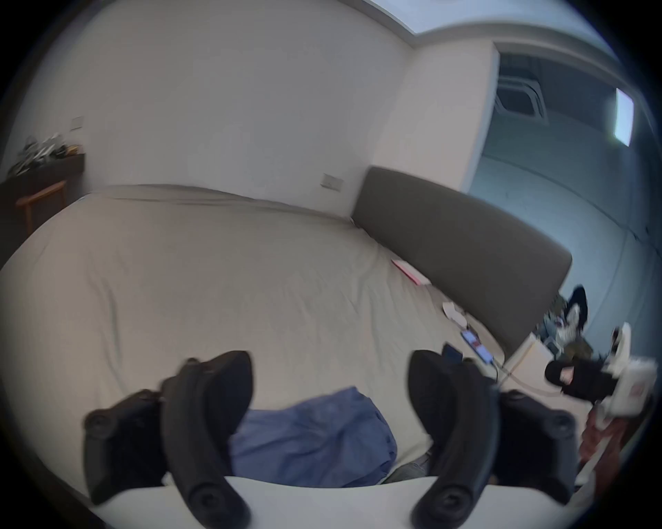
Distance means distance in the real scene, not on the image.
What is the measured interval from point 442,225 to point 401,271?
328 mm

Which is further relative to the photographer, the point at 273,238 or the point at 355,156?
the point at 355,156

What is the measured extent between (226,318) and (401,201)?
1.151m

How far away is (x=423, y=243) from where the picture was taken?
3.298ft

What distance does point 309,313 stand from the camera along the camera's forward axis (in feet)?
1.530

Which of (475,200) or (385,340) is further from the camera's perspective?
(475,200)

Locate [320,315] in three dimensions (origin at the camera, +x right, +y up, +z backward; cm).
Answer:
(-2.7, -12.4, -47.4)

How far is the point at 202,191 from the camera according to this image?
1.002 metres

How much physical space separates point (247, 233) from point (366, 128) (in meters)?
1.252

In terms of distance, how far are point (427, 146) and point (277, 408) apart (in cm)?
144.2

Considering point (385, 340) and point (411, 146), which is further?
point (411, 146)

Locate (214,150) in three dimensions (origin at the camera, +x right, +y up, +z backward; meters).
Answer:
(-0.739, 0.729, -0.956)

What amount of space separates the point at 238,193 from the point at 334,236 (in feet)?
2.428

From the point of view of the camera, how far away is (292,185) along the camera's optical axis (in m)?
1.319

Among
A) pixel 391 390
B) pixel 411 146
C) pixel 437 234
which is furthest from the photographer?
pixel 411 146

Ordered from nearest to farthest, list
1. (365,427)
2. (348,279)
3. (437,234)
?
(365,427), (348,279), (437,234)

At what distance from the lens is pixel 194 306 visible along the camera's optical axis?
0.343 meters

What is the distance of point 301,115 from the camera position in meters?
1.063

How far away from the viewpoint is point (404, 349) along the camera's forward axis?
0.460 metres

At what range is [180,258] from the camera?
44.7cm

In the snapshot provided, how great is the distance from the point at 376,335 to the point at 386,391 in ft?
0.533

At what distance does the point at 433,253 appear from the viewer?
94.8 centimetres

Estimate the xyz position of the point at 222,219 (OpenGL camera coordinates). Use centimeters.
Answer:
(-47.9, 20.0, -76.2)
